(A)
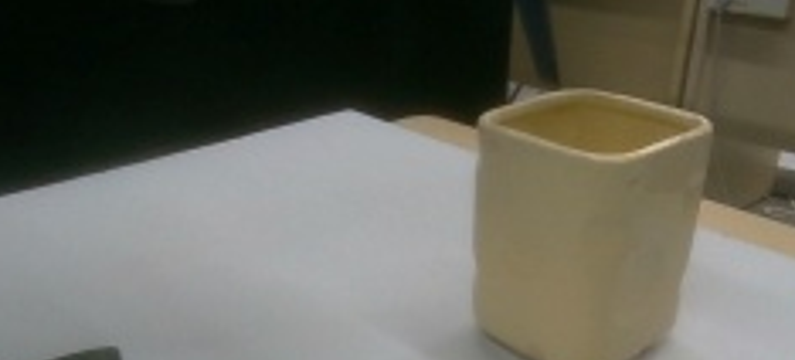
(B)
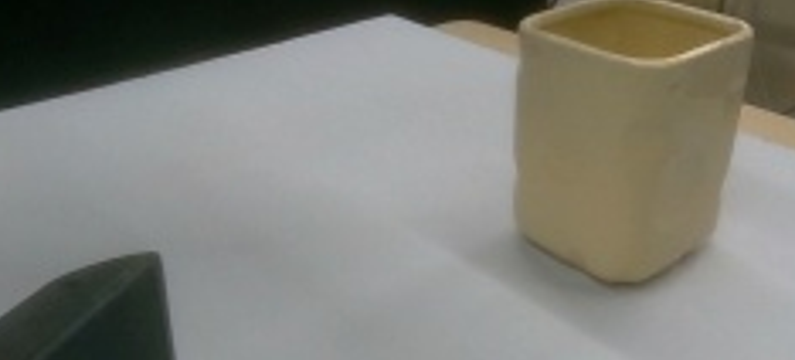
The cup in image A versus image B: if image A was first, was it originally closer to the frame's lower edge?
Yes.
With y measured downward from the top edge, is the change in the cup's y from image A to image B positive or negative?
Negative.
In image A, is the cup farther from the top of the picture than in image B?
Yes.
